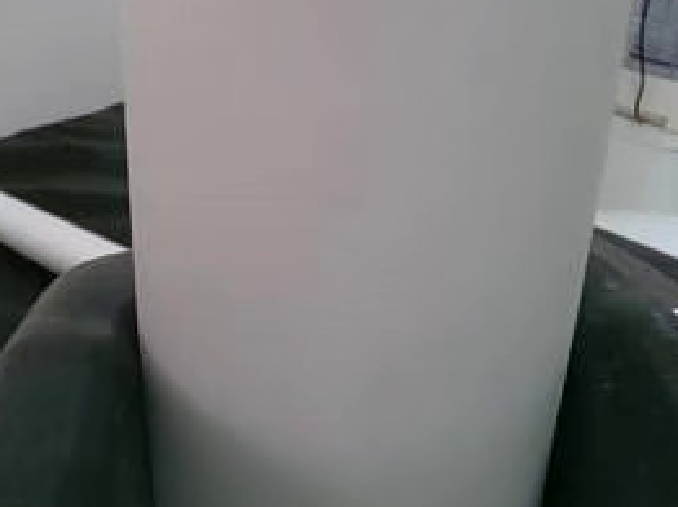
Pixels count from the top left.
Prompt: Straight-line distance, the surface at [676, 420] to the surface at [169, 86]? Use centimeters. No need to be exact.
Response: Somewhere around 4 cm.

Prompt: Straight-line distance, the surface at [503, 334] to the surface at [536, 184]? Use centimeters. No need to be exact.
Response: Somewhere around 1 cm.

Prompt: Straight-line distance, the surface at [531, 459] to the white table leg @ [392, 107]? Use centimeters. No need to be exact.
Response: Somewhere around 3 cm.

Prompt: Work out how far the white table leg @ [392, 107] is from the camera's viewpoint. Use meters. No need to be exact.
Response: 0.06 m or so.

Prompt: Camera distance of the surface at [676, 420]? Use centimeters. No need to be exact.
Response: That's 7 cm.

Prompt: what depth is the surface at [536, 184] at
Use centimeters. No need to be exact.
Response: Looks like 6 cm.

